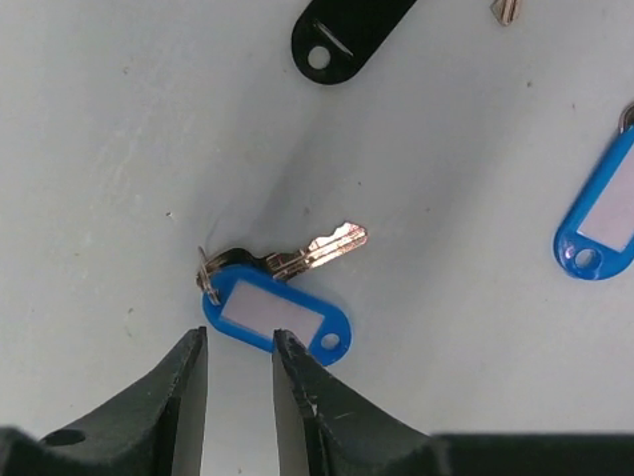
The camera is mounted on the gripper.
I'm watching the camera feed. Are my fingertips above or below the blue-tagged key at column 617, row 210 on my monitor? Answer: Below.
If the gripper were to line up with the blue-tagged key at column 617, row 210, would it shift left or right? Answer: Right.
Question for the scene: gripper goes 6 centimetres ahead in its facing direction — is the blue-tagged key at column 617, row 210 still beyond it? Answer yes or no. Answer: No.
